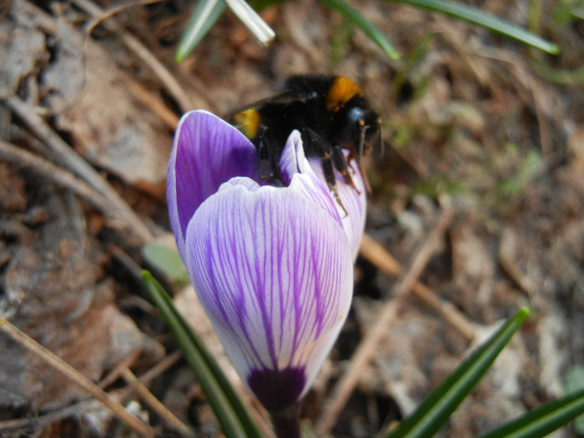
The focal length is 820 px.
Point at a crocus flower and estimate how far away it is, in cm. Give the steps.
Pixel: (264, 254)
Opposite edges: (204, 111), (307, 389)
Apparent size = sqrt((307 - 204)^2 + (389 - 111)^2) = 296 px
Real size ≈ 3.8 cm
Distance = focal length * real size / apparent size = 820 * 3.8 / 296 = 10.5 cm
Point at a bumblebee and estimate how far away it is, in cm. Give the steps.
Pixel: (316, 125)
Opposite edges: (226, 118), (380, 128)
Apparent size = sqrt((380 - 226)^2 + (128 - 118)^2) = 154 px
Real size ≈ 2.2 cm
Distance = focal length * real size / apparent size = 820 * 2.2 / 154 = 11.7 cm
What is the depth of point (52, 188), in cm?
14.8
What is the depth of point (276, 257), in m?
0.102
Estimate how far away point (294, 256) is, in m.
0.102
